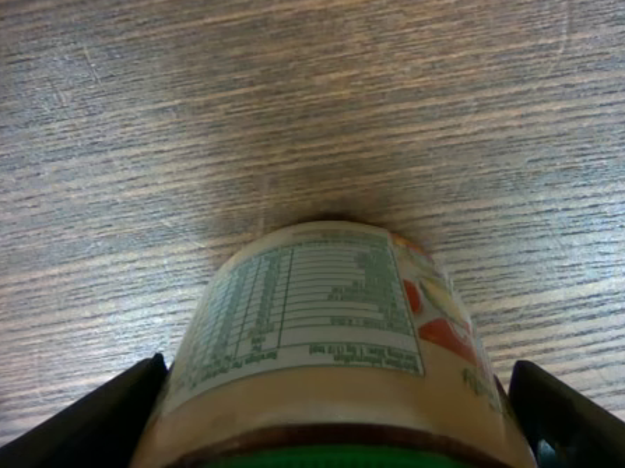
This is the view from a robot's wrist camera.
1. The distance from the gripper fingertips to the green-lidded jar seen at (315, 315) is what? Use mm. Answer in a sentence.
The distance from the fingertips to the green-lidded jar seen at (315, 315) is 28 mm.
